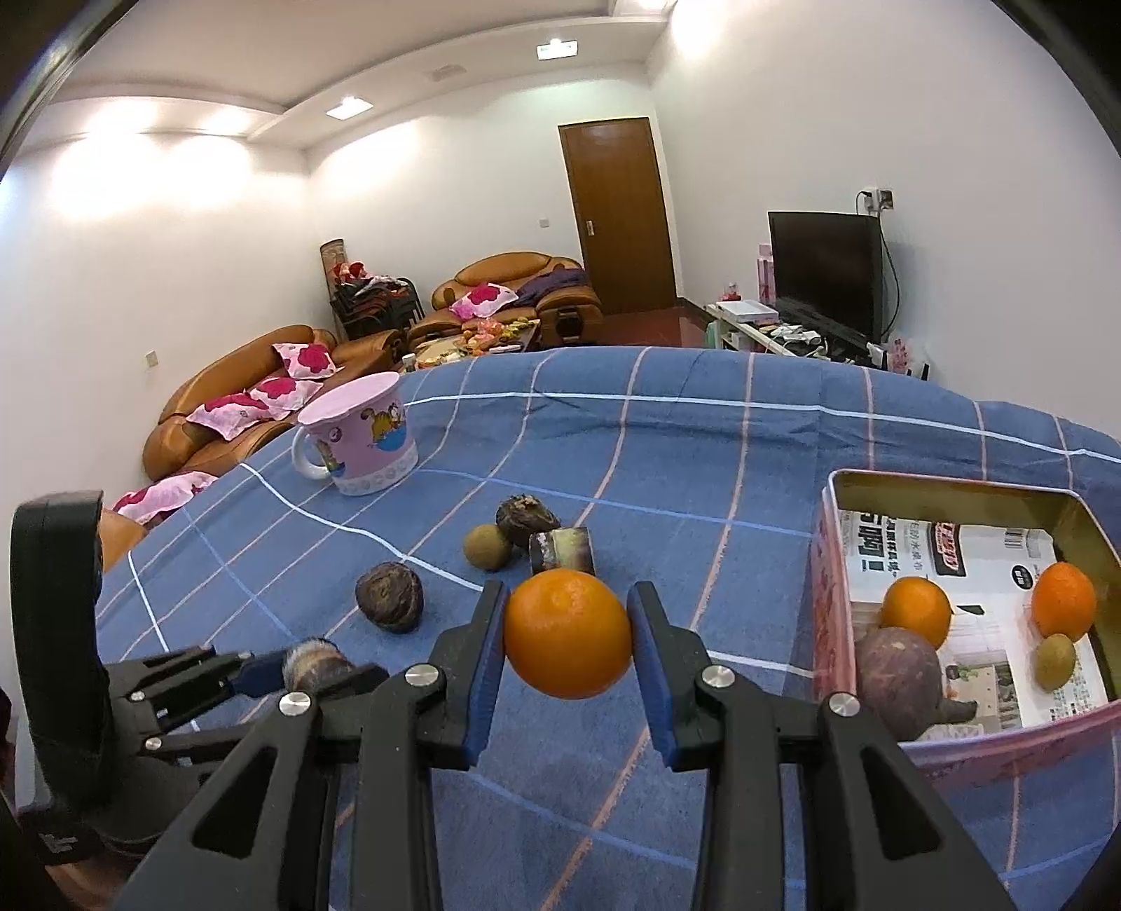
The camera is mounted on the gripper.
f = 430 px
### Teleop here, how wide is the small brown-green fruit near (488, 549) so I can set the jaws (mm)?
27 mm.

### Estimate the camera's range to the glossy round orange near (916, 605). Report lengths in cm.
13.1 cm.

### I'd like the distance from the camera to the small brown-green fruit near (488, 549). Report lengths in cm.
23.8 cm.

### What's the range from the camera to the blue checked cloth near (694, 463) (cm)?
28.3 cm.

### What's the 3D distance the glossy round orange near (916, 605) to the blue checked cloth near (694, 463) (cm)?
17.6 cm.

